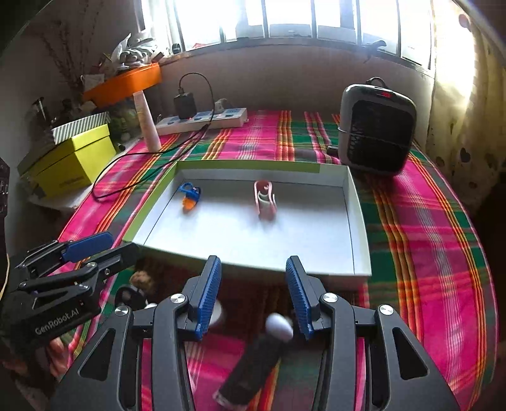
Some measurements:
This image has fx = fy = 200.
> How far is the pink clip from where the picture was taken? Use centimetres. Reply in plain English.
Maybe 22.9 centimeters.
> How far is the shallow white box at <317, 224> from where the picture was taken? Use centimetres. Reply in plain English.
Maybe 20.8 centimeters.
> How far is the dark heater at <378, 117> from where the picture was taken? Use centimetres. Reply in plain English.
Maybe 19.5 centimeters.
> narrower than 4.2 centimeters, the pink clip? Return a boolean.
True
